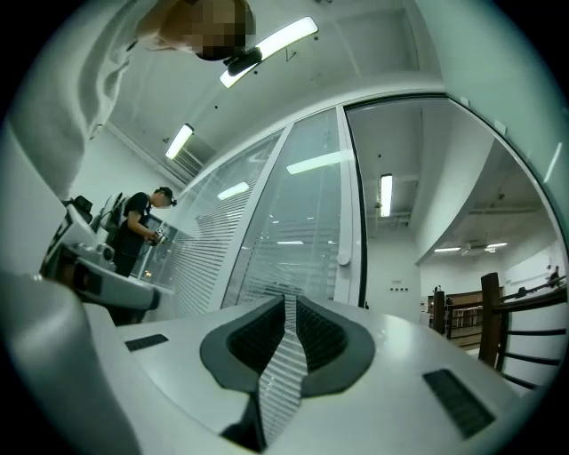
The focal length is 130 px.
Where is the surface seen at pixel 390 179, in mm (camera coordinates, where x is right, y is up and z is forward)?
(1771, 821, 1871)

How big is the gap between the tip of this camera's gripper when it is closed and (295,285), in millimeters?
266

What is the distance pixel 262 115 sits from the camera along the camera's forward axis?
2135 millimetres

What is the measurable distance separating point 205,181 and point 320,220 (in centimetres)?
187.6

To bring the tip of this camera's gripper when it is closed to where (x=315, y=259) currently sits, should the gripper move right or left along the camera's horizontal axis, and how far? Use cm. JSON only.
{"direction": "right", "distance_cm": 8.5}

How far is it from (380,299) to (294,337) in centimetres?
409.5

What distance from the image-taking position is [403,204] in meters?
3.076

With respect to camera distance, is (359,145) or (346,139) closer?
(346,139)

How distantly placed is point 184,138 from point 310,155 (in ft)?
8.384

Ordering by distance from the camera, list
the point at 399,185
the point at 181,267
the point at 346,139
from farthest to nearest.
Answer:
the point at 399,185 → the point at 181,267 → the point at 346,139

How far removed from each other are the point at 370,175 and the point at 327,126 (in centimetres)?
272.7

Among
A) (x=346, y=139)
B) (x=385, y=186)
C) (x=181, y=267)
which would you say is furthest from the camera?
(x=385, y=186)

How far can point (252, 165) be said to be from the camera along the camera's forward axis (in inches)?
38.65

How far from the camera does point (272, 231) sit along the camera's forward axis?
499mm

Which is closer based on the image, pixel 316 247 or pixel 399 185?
pixel 316 247

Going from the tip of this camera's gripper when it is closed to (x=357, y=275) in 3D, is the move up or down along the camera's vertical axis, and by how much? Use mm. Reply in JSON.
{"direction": "down", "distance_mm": 53}

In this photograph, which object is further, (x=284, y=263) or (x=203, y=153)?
(x=203, y=153)

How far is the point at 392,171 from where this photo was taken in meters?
2.423

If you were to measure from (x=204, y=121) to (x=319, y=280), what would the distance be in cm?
363.4

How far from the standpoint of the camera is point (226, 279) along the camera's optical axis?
0.475m

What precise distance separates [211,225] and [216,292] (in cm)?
50.6

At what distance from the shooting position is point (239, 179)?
38.45 inches

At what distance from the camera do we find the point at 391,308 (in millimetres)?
2685

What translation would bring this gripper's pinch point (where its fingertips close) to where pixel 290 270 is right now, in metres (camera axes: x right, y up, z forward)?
(0.018, -0.072, 0.276)

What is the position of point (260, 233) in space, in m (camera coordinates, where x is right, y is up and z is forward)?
(-0.101, -0.020, 0.524)

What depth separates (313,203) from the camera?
0.460 meters

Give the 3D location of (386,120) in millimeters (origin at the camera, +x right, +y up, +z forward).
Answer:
(1765, 1909, 1652)
